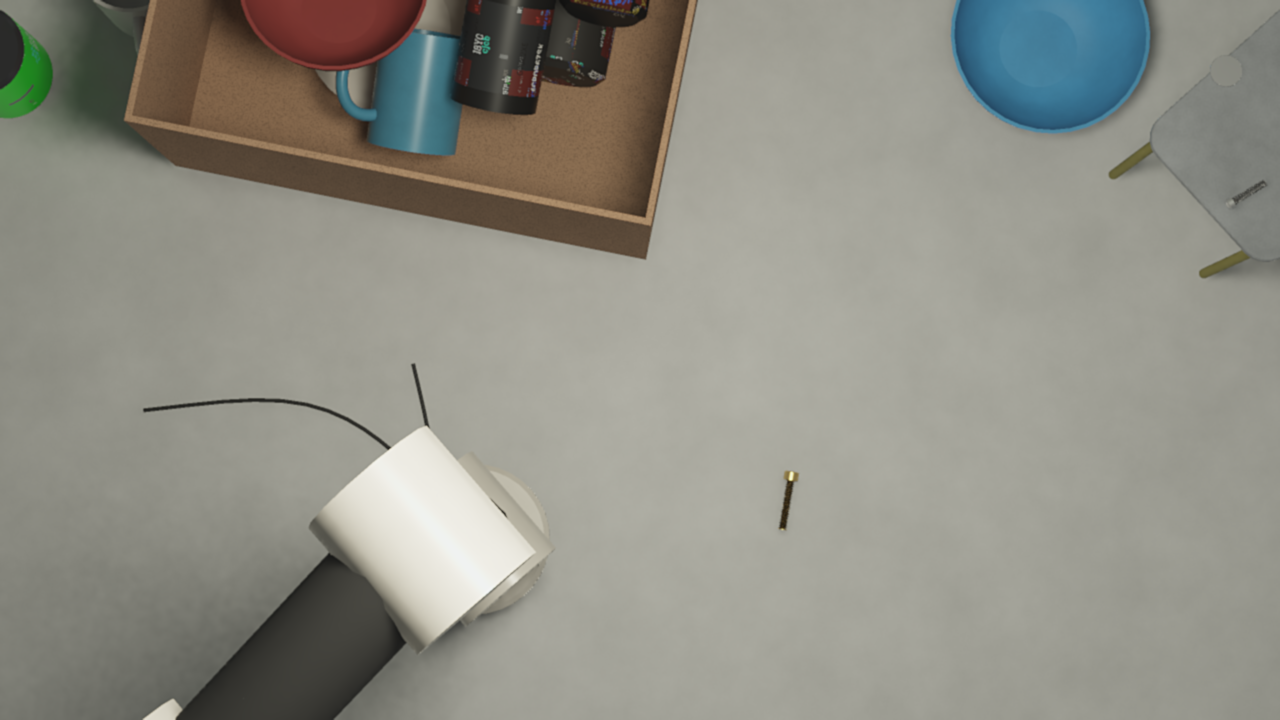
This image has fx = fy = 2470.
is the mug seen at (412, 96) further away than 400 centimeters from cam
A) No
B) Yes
A

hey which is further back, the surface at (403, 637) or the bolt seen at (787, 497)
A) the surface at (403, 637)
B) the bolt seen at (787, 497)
B

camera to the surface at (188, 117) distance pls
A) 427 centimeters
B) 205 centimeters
B

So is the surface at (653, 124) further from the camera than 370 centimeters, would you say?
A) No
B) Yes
A

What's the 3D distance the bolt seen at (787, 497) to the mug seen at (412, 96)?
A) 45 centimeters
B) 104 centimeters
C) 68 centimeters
A

